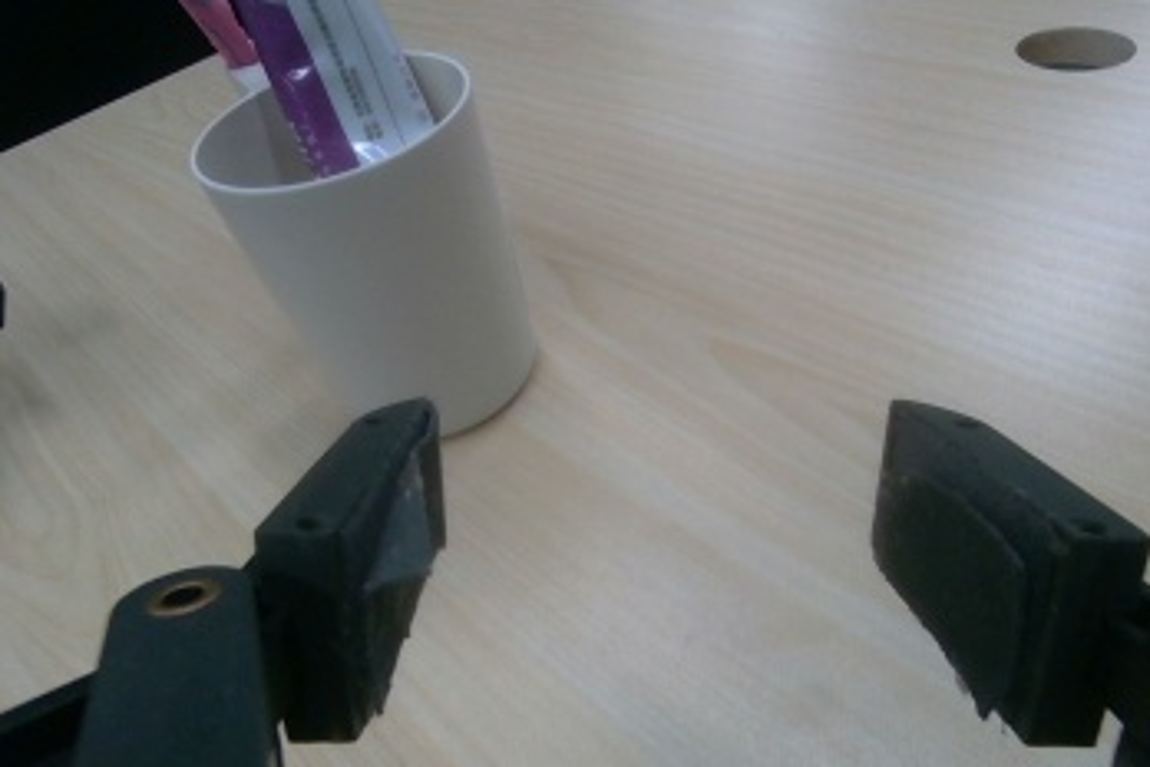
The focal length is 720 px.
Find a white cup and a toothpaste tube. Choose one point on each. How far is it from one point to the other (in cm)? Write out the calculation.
White cup: at (378, 246), depth ≈ 18.0 cm
Toothpaste tube: at (335, 61), depth ≈ 20.0 cm
Gap across the image ≈ 5.9 cm
Depth gap = 20.0 - 18.0 = 2.0 cm
Distance = √(gap across the image² + depth gap²) = √(5.9² + 2.0²) = 6.2 cm
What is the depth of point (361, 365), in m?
0.208
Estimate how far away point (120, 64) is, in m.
0.583
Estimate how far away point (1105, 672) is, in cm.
6.8
